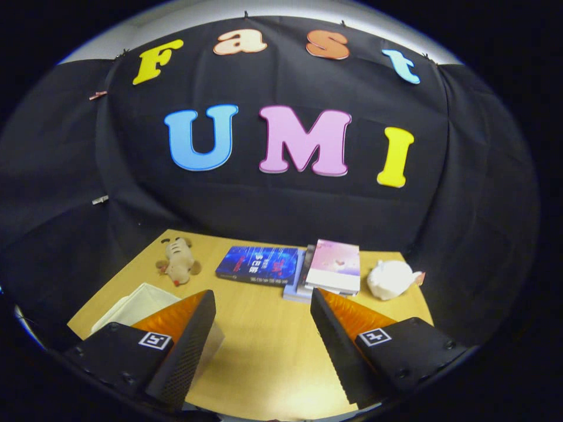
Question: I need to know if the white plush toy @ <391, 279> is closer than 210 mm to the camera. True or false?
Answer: False

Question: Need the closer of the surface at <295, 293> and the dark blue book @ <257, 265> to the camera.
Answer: The surface at <295, 293>

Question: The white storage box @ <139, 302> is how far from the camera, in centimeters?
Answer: 31.3 cm

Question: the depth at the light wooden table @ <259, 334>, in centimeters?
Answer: 40.5 cm

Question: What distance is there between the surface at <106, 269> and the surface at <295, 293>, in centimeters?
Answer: 104.2 cm

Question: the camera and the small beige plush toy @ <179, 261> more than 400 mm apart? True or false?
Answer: True

